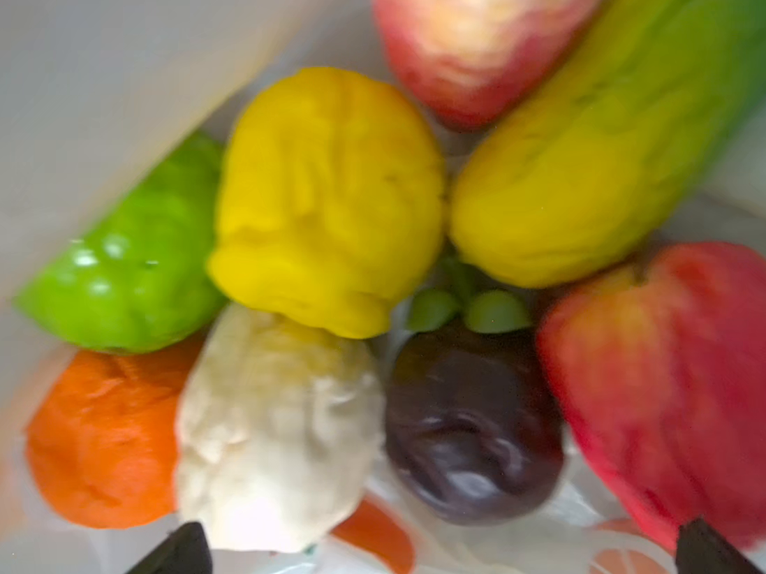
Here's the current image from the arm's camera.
> With the camera turned upside down around its lens axis, which side of the red fruit at column 702, row 373 would the dark brown fruit at column 474, row 449 be on, right or left?
Right.
> Does the red fruit at column 702, row 373 fail to be farther from the camera than the orange fruit at column 102, row 445?
Yes.
> Which is horizontally closer to the image's left edge, the dark brown fruit at column 474, row 449 or the orange fruit at column 102, row 445?
The orange fruit.
> In the camera's view, which direction should the gripper travel to get farther from the orange fruit at column 102, row 445, right or left?
Right.
> Which gripper side, right or left, should face the red fruit at column 702, row 373 for a sideways push, as the camera sees it?
Right.
